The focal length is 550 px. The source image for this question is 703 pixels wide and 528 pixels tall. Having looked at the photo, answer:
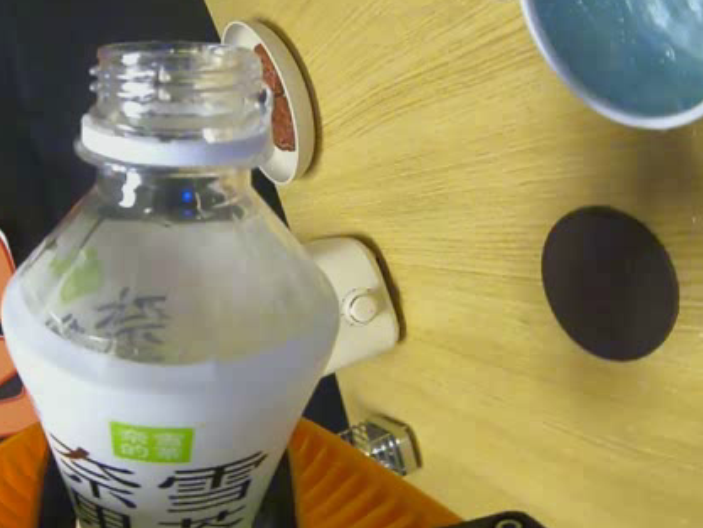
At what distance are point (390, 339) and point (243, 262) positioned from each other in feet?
1.471

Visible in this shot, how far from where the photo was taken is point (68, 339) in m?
0.072

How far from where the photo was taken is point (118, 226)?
0.078 metres

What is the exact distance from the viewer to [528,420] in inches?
17.14

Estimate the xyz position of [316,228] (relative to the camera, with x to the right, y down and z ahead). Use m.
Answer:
(-0.044, -0.051, 0.694)

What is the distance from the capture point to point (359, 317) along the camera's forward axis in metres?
0.500

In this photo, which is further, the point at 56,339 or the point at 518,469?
the point at 518,469

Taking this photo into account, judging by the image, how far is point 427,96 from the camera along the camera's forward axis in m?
0.397

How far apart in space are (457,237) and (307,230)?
31.4cm

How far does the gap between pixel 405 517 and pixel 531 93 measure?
283 millimetres

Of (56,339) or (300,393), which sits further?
(300,393)

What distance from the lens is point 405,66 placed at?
15.72 inches

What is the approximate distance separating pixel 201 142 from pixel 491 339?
0.412 meters

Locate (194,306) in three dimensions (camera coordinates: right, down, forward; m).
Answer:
(-0.022, 0.007, 0.078)

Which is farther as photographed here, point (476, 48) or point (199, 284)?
point (476, 48)

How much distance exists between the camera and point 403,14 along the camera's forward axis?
14.45 inches

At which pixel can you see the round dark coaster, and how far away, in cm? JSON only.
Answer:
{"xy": [607, 282], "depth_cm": 31.6}

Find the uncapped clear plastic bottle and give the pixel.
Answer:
(166, 316)

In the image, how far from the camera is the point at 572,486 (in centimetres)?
39.9
